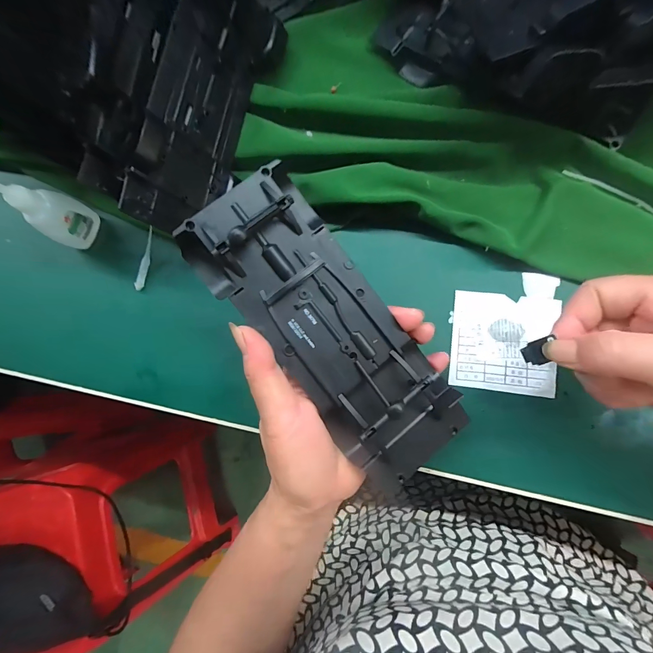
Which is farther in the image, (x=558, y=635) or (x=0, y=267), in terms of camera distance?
(x=0, y=267)

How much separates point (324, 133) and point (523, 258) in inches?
6.98

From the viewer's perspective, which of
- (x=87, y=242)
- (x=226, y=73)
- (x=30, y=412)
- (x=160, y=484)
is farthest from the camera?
(x=160, y=484)

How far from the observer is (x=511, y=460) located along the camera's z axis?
25.8 centimetres

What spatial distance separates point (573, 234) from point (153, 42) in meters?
0.314

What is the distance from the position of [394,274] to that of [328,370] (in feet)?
0.318

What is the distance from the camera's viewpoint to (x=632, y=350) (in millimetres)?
160

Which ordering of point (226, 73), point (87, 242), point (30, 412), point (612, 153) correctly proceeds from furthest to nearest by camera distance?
point (30, 412) > point (87, 242) > point (226, 73) > point (612, 153)

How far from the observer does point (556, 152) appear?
0.246 meters

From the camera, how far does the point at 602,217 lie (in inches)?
9.40

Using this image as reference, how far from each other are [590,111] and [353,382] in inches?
9.36

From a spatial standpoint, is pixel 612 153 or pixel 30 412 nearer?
pixel 612 153

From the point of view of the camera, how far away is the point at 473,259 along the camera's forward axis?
26.0 cm

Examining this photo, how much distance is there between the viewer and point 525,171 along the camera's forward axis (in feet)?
0.848

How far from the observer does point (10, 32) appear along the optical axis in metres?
0.175

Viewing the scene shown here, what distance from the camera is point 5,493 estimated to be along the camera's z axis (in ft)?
1.959

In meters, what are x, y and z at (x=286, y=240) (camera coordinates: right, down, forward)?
(-0.023, -0.048, 0.202)

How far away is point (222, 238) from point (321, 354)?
84 millimetres

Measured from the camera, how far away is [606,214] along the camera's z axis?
0.240 m

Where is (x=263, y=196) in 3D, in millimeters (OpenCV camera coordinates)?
(-35, -73, 200)

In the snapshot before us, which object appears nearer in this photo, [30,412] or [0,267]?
[0,267]

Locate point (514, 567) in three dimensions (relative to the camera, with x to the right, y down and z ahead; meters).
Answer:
(0.130, 0.167, 0.248)

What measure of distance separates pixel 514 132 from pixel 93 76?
0.901 feet
